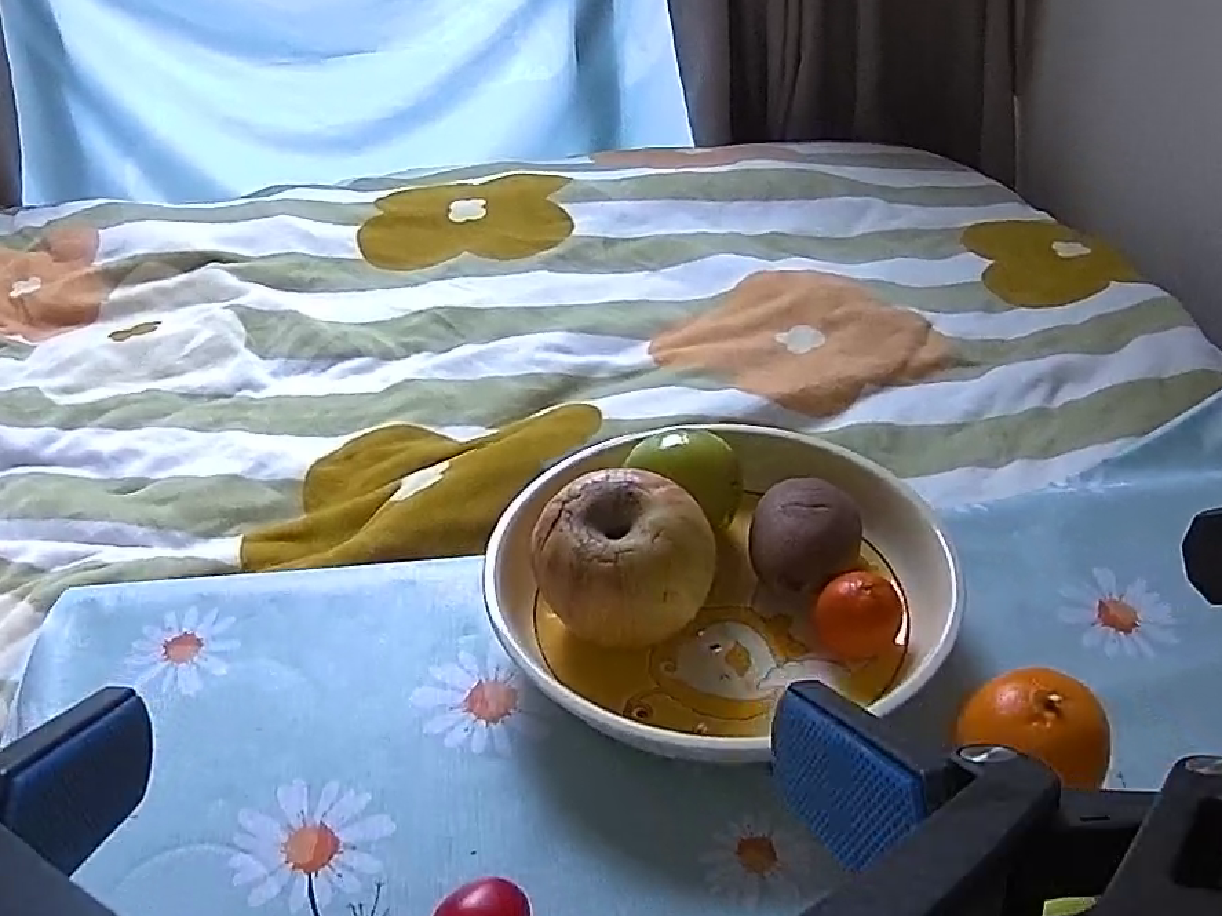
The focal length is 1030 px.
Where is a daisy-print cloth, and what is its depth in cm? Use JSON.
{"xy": [365, 756], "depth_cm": 39.5}
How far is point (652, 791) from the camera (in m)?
0.36
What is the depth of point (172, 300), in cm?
116.3
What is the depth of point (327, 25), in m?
1.56
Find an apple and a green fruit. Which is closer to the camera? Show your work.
Apple: pixel (617, 544), depth ≈ 38.8 cm
Green fruit: pixel (695, 458), depth ≈ 44.5 cm
Depths: 38.8 < 44.5
Closer to the camera: apple
